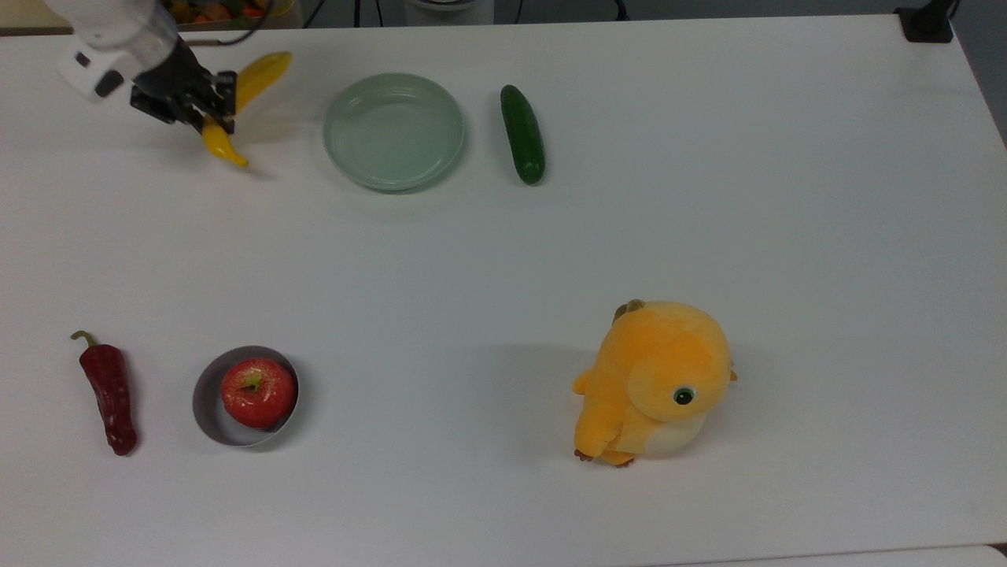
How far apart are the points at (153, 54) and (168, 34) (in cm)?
2.8
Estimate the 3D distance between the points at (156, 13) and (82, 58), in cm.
9.0
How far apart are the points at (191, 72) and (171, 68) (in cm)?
3.0
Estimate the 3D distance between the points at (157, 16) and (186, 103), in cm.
15.0
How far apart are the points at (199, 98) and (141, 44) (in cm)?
12.7
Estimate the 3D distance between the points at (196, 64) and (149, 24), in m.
0.098
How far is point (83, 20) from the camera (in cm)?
68.2
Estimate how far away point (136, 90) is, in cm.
85.4
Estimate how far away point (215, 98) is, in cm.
89.3
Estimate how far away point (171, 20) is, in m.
0.764
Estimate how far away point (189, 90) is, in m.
0.841
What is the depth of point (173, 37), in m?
0.761
